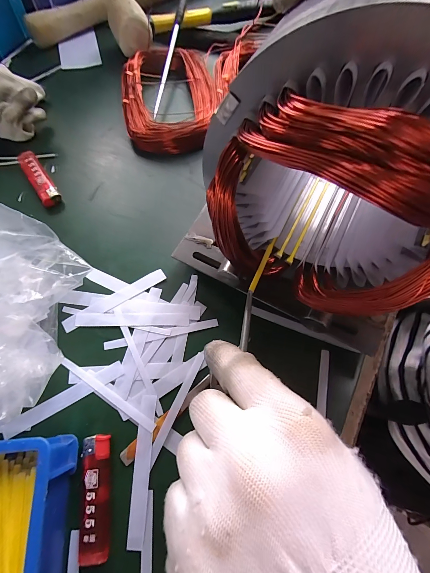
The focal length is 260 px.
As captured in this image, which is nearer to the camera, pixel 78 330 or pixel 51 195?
pixel 78 330

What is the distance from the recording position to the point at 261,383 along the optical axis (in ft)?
0.368

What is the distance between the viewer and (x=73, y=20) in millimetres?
426

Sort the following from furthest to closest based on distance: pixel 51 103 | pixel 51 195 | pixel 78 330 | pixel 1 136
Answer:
pixel 51 103
pixel 1 136
pixel 51 195
pixel 78 330

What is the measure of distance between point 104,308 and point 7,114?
0.854 ft

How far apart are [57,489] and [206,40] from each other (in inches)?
23.52

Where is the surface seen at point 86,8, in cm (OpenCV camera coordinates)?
(-19.7, -41.1, 42.5)

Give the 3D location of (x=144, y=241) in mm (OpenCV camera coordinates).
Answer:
(-80, -47, 289)

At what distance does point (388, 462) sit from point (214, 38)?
0.663 meters

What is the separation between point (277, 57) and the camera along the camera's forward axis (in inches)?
4.56

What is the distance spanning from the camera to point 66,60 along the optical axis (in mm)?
407

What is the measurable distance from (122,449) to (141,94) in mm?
431

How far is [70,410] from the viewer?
206 millimetres

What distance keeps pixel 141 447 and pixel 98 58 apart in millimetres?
526

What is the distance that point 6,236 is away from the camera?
0.213 metres

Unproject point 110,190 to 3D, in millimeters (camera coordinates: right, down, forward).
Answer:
(-128, -112, 320)

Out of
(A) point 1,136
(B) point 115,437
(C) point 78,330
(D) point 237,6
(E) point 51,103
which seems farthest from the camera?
(D) point 237,6

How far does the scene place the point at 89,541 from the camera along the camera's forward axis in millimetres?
162

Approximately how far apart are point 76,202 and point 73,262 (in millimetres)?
105

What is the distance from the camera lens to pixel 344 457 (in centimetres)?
9.4

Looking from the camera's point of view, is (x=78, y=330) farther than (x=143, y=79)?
No

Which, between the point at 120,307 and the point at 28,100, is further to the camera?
the point at 28,100

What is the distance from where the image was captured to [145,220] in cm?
30.4
